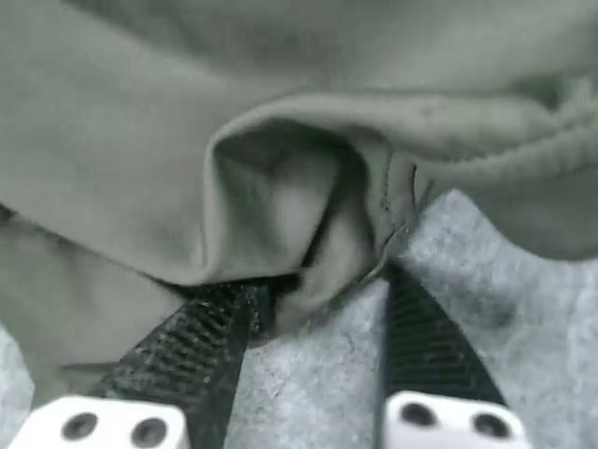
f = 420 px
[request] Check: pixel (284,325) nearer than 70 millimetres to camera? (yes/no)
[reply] no
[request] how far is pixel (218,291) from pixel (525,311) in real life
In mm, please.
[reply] 91 millimetres
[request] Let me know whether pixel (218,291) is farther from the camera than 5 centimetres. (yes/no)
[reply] yes
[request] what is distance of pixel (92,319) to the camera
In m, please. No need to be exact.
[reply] 0.14 metres
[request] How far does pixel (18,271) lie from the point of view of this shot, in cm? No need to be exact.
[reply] 14 centimetres
